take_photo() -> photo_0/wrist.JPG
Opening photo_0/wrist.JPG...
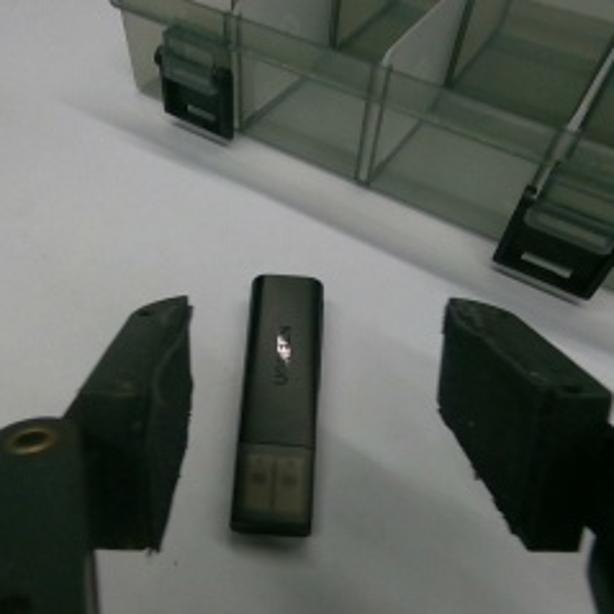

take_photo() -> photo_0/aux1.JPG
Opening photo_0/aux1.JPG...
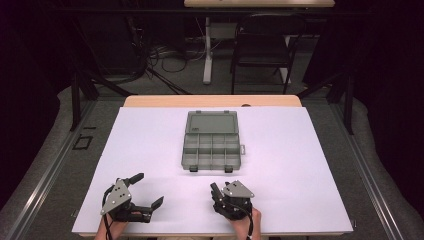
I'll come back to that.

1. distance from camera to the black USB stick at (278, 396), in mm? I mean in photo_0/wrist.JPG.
120
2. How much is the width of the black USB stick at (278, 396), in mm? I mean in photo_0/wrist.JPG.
16
